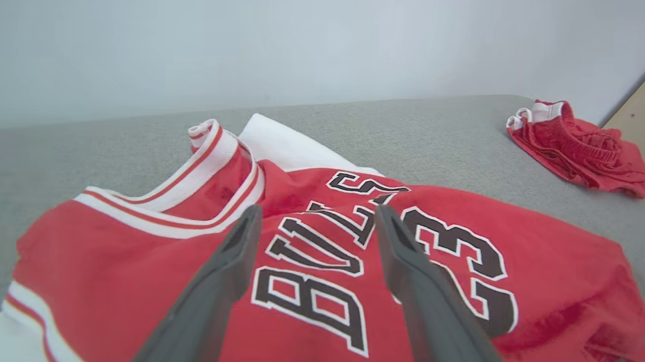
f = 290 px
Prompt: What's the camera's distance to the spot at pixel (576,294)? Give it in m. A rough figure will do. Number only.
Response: 0.19

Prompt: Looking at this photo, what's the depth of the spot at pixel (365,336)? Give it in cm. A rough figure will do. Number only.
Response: 14

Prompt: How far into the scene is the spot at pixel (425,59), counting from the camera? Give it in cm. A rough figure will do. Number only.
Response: 59

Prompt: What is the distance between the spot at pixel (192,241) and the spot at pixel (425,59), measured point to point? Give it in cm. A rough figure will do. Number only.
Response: 58

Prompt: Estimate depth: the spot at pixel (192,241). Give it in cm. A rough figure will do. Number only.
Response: 16

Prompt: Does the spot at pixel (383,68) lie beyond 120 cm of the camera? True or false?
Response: False.

